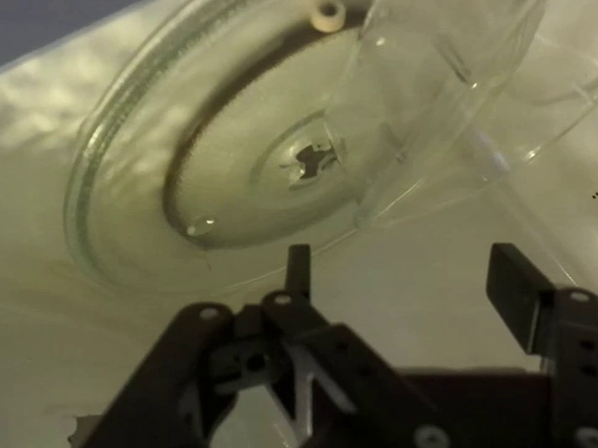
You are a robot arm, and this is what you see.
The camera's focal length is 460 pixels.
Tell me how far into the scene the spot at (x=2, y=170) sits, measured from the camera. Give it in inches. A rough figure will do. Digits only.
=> 6
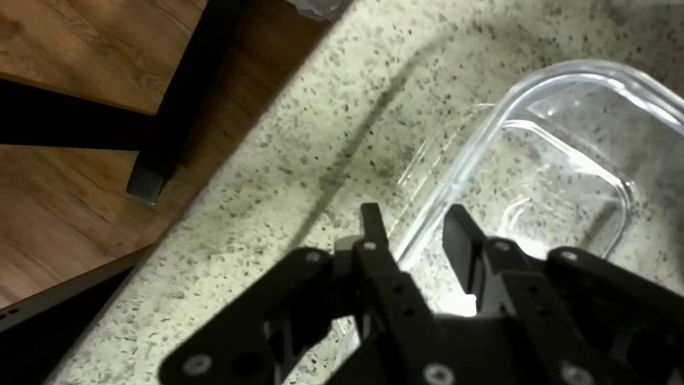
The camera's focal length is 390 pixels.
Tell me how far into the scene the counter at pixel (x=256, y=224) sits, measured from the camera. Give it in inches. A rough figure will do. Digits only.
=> 9
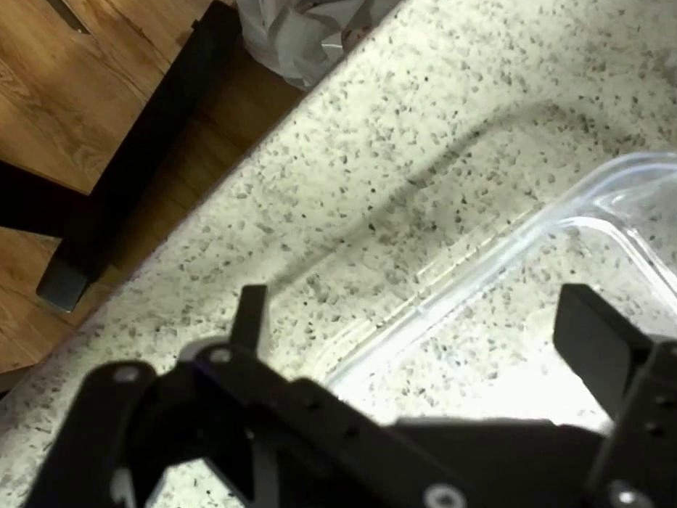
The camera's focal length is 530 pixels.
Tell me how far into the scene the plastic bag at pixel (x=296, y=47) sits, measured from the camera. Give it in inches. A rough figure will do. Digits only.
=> 31
